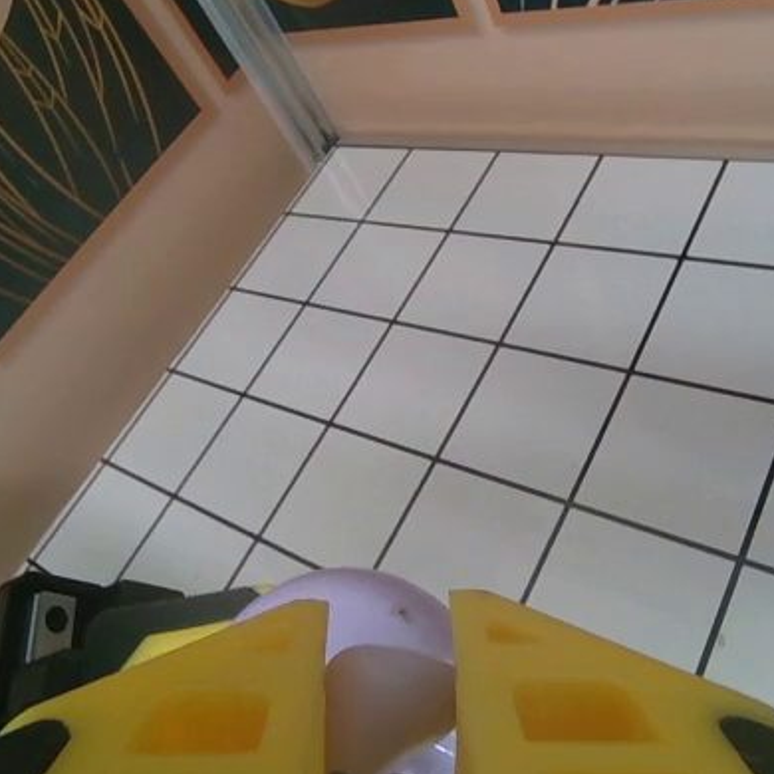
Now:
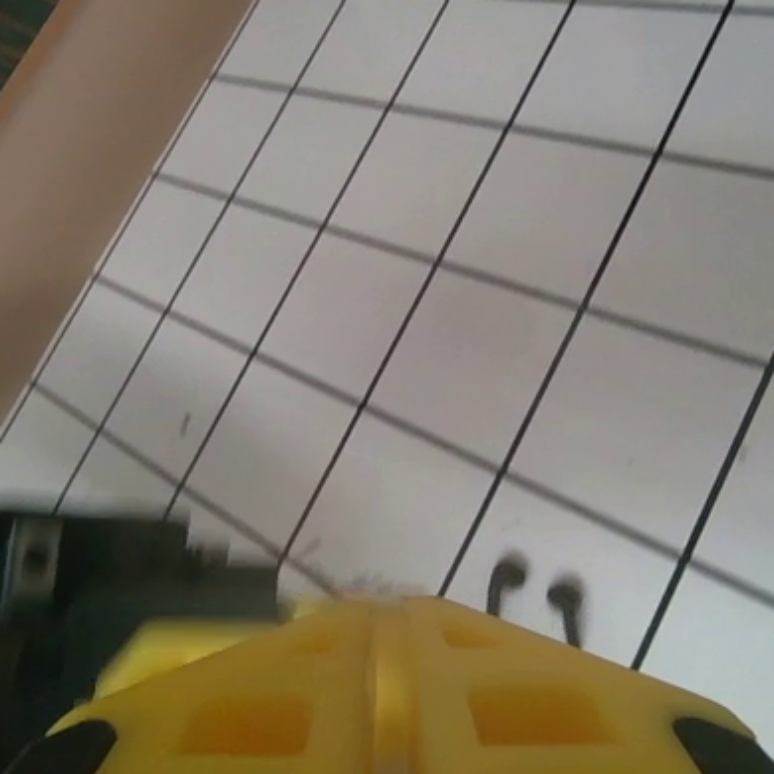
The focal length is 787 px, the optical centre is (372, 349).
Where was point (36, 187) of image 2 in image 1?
[61, 375]
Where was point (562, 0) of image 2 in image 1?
[544, 243]
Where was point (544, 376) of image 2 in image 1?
[536, 565]
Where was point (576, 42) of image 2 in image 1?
[557, 277]
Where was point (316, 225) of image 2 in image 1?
[324, 420]
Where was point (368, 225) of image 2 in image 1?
[372, 423]
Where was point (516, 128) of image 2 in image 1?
[507, 344]
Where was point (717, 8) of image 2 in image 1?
[674, 256]
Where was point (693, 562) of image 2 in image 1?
hidden
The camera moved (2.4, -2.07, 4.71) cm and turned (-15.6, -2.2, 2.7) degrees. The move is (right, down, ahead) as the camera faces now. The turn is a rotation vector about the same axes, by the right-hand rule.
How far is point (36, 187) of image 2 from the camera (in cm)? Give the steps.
Same point in image 1: (61, 375)
Lens distortion: small
Corrected for the turn = (61, 375) rotated by (15.6, 2.2, -2.7) degrees = (85, 173)
Parallax in x = 85 - 36 = 49 px
Pixels from centre = 85 - 372 = -287 px
Depth = (focal length * move right - pixels from centre * move ahead) / parallax = (787 * 2.4 - (-287) * 4.71) / 49 = (1888.8 - (-1351.77)) / 49 = 3240.57 / 49 = 66.1 cm
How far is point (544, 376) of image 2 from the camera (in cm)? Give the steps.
Same point in image 1: (536, 565)
Lens distortion: small
Corrected for the turn = (536, 565) rotated by (15.6, 2.2, -2.7) degrees = (566, 338)
Parallax in y = 338 - 376 = -38 px
Pixels from centre = 338 - 349 = -11 px
Depth = (focal length * move down - pixels from centre * move ahead) / parallax = (787 * (-2.07) - (-11) * 4.71) / (-38) = (-1629.09 - (-51.81)) / (-38) = -1577.28 / (-38) = 41.5 cm
